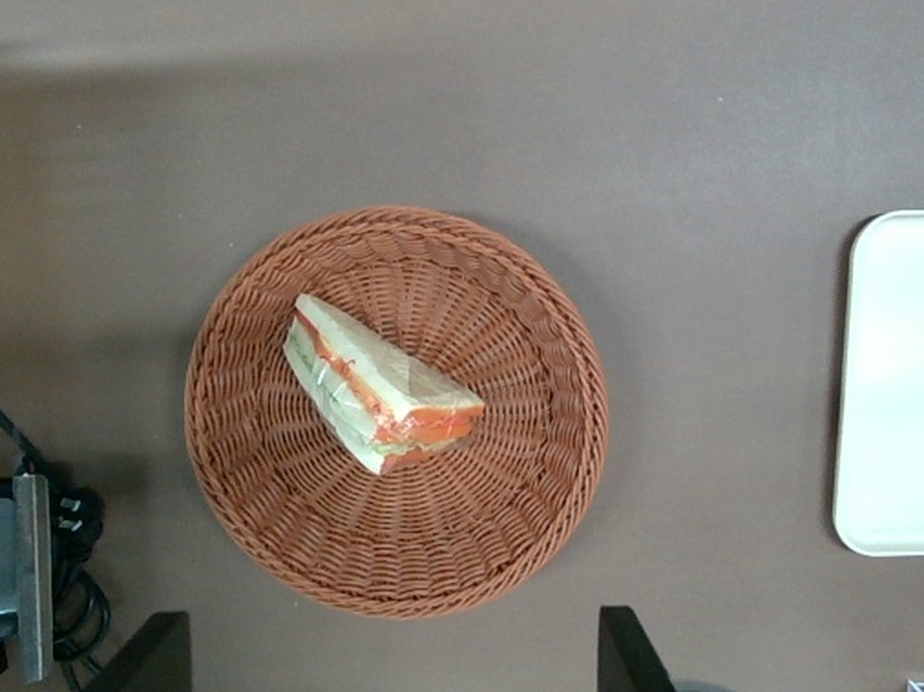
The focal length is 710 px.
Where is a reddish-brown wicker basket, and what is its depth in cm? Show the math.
Position in the image: (437, 535)
Endpoints: (187, 412), (607, 412)
Span in pixels = 607 - 187 = 420 px
Physical span ≈ 28.8 cm
Depth = focal length × physical span / span in pixels = 710 × 28.8 / 420 = 48.7 cm
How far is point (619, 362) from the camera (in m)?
0.532
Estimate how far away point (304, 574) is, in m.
0.512
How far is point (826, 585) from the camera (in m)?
0.560
